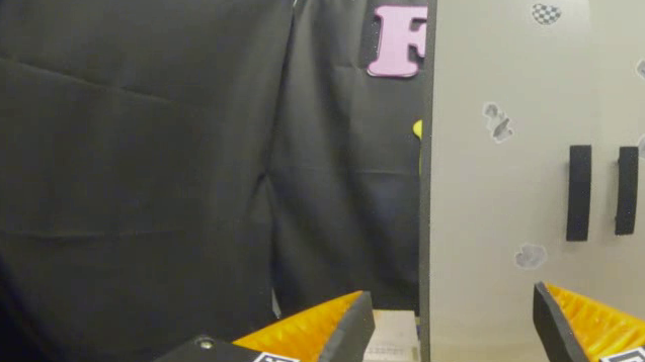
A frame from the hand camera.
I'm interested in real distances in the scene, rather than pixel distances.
distance from the spot at (366, 36) to the spot at (535, 154) is roughly 96.1 cm
The image puts the spot at (632, 112) at a depth of 30.3 cm.
Looking through the camera, the spot at (535, 154) is about 38.8 cm away.
The distance between the lens and the spot at (366, 36) is 113.0 cm.
In this image, the depth of the spot at (309, 35) is roughly 119.0 cm.
The estimated depth of the spot at (329, 100) from the camera is 114.3 cm.
As the crow flies, the spot at (177, 210) to the spot at (632, 112) is 105.2 cm.
